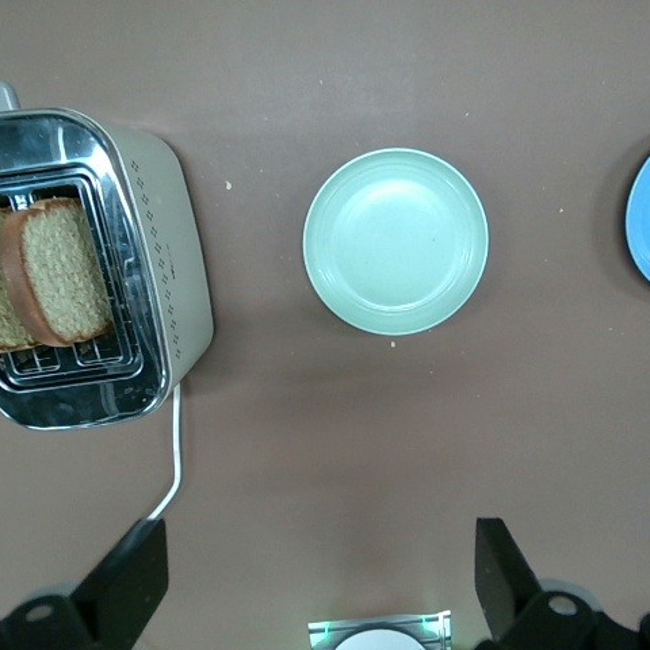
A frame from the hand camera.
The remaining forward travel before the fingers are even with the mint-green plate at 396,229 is 0.423 m.
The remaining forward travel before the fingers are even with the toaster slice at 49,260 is 0.221 m.
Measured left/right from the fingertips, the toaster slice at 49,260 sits 0.212 m to the left.
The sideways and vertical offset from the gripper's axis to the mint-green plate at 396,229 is 0.053 m to the right and 0.136 m up.
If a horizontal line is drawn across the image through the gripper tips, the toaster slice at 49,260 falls above it.
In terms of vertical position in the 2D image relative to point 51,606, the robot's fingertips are further up.
